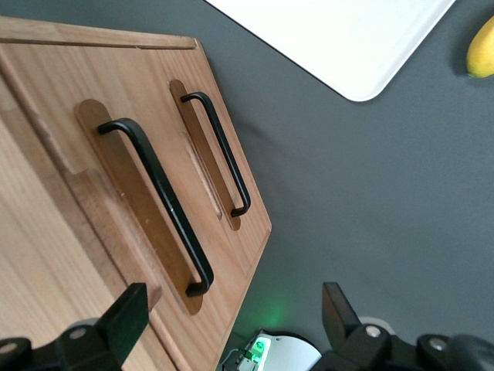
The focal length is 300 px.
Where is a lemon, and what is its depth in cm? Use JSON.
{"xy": [481, 49], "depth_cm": 33.5}
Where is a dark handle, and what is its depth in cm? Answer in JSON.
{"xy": [127, 125], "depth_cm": 22.3}
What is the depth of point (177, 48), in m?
0.398
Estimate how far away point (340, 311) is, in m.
0.110
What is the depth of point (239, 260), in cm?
39.9
